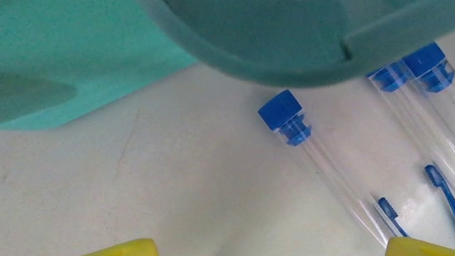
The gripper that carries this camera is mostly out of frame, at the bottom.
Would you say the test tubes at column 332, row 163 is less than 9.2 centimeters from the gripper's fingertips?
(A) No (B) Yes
B

